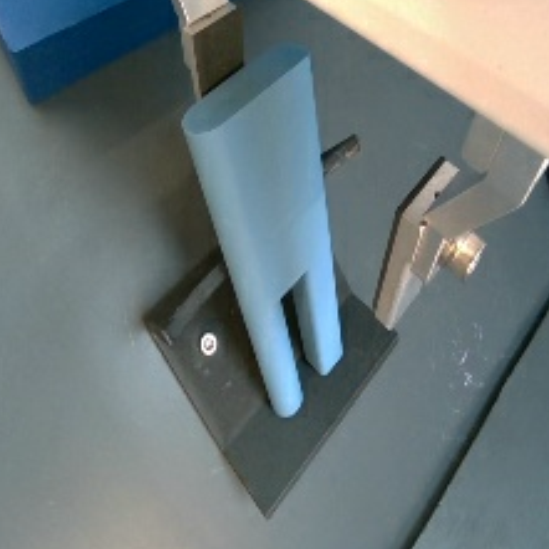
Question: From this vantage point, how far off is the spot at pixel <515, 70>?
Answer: Roughly 61 millimetres from the viewpoint.

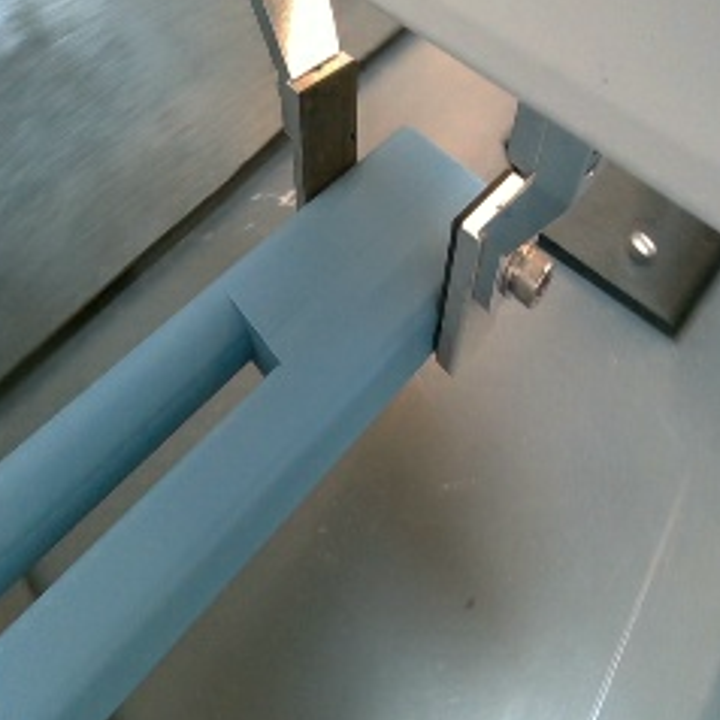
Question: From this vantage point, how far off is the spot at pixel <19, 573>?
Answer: Roughly 118 millimetres from the viewpoint.

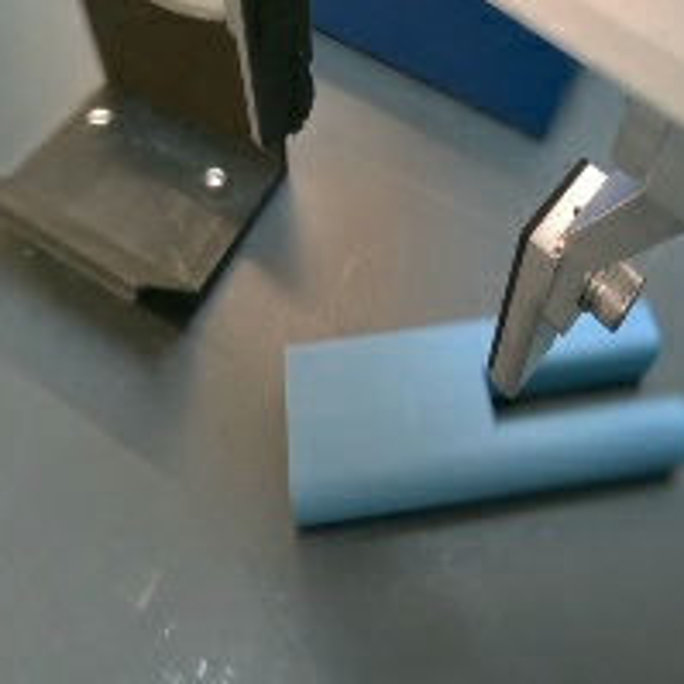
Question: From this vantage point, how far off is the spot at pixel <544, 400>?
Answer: Roughly 220 millimetres from the viewpoint.

